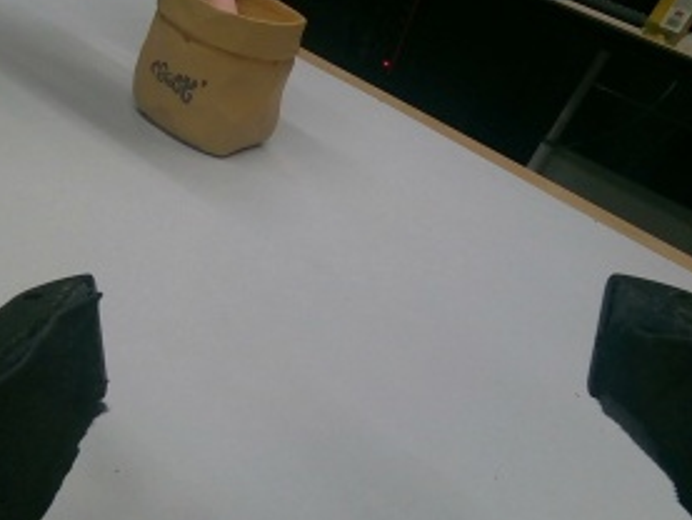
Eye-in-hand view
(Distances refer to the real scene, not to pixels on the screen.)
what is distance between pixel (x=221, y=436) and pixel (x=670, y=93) Approximately 168.7 cm.
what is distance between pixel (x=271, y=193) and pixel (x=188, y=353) Approximately 12.6 cm.
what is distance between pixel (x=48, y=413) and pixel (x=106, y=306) Approximately 12.9 cm.
